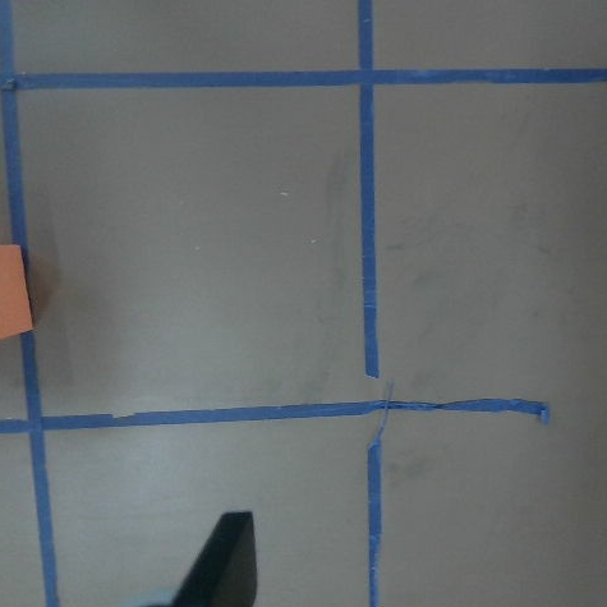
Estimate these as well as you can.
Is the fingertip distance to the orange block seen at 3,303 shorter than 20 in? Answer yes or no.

yes

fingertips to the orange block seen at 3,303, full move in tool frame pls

10.4 in to the left; 1.5 in up; 8.9 in forward

